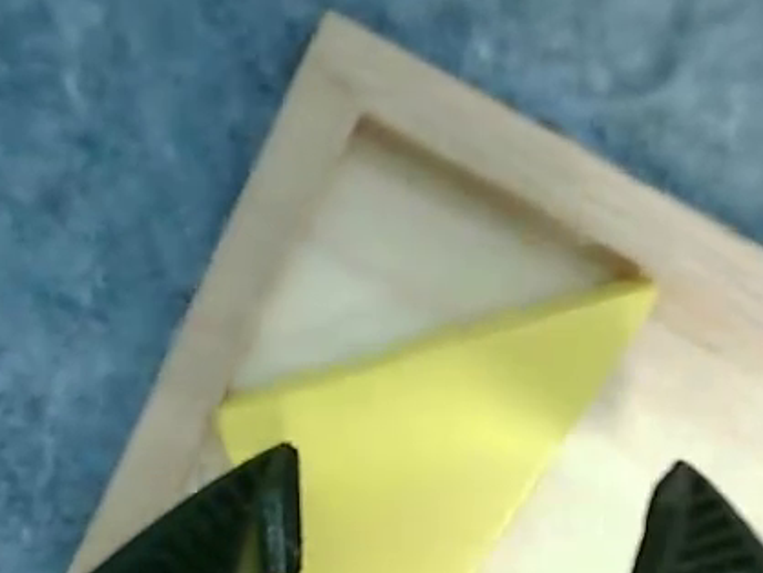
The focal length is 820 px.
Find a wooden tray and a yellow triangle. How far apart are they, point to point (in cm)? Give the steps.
Wooden tray: at (406, 208), depth ~ 12.2 cm
Yellow triangle: at (426, 440), depth ~ 12.8 cm
Gap in the image plane ~ 3.5 cm
Depth gap = 12.8 - 12.2 = 0.6 cm
Distance = sqrt(gap in the image plane**2 + depth gap**2) = sqrt(3.5**2 + 0.6**2) = 3.6 cm
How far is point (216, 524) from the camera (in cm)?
10.4
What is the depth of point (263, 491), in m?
0.111
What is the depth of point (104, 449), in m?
0.139
